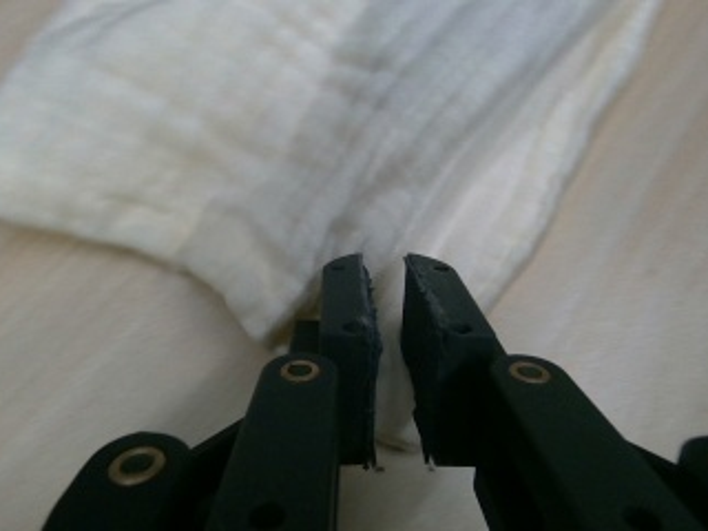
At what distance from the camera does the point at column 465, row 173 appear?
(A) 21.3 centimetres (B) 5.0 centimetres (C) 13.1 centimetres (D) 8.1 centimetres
(C)

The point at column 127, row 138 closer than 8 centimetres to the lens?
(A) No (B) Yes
(A)

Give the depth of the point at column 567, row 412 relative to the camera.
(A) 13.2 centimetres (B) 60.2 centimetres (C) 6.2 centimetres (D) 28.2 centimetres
(C)

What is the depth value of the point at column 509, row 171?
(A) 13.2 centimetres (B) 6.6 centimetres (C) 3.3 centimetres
(A)

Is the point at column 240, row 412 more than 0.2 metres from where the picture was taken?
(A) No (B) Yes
(A)

